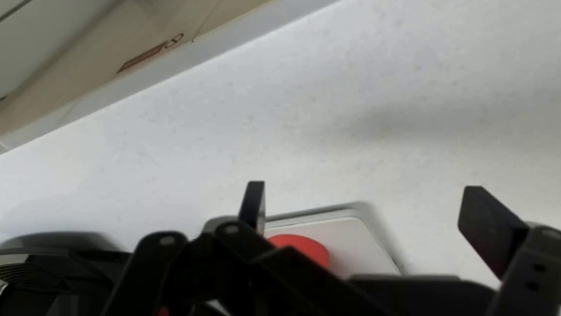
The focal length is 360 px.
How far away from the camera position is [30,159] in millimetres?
352

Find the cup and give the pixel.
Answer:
(306,247)

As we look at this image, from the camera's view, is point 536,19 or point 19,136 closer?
point 536,19

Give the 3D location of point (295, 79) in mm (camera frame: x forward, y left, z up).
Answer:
(219, -9, 47)

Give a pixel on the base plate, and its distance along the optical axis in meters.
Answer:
[351, 246], 0.310 meters

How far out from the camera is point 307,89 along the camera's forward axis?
222 mm

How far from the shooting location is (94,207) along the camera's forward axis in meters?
0.396

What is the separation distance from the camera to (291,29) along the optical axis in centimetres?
19.5

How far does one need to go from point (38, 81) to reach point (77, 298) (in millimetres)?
461

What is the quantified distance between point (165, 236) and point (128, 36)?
0.487m

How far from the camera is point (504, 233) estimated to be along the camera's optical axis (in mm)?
124

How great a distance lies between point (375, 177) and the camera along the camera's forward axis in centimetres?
26.8

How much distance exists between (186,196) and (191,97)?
125 mm

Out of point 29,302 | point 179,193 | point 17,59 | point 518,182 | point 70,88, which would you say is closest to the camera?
point 518,182

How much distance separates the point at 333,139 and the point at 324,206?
0.265ft

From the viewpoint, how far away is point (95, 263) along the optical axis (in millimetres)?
470

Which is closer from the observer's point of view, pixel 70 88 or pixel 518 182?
pixel 518 182

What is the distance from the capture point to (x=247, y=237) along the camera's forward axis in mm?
112

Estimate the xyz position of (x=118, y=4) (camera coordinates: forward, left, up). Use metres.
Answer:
(0.969, 0.422, 0.402)
